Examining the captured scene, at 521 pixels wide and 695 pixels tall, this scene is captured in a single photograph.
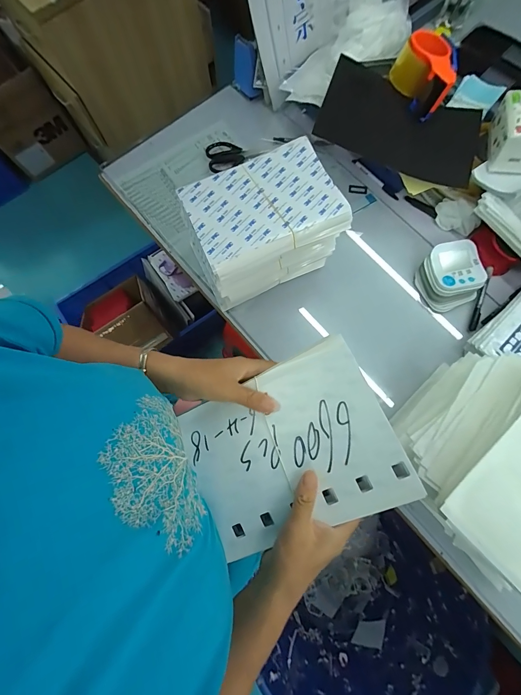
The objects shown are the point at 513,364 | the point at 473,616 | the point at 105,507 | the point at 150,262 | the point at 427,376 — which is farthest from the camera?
the point at 150,262

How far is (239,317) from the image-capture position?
0.628m

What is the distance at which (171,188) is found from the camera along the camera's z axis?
2.207 feet

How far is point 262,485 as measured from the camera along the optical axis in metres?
0.337

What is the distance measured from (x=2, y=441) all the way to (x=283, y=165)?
491 mm

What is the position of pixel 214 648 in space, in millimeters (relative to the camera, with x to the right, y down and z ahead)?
(-35, 232, 240)

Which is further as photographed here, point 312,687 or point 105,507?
point 312,687

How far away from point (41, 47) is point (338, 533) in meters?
1.840

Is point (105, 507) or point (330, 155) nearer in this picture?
point (105, 507)

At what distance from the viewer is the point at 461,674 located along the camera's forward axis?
668 mm

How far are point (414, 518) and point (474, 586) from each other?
0.421 ft

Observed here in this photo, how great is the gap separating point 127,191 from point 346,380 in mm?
630

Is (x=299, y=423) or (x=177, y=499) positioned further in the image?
(x=299, y=423)

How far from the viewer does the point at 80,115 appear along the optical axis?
1128mm

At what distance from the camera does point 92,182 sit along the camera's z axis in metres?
1.471

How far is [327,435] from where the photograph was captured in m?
0.322

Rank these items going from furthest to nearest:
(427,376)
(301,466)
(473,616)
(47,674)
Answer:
(473,616) → (427,376) → (301,466) → (47,674)

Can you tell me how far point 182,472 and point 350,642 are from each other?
0.971 m

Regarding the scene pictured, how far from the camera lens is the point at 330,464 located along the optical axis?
31.9cm

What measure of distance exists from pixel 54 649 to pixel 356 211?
749 mm

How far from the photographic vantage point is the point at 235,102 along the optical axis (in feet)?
2.290

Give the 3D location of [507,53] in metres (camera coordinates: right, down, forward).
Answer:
(0.562, -0.668, 0.706)

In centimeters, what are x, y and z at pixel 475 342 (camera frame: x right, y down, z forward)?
(38.9, -0.9, 56.3)
